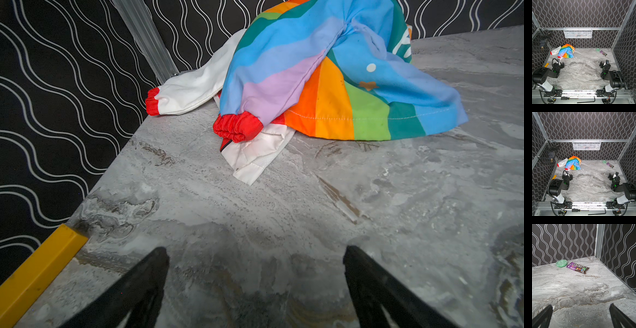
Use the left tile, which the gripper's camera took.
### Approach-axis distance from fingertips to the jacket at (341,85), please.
14.4 centimetres

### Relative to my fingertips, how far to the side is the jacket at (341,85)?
right: 9.1 centimetres

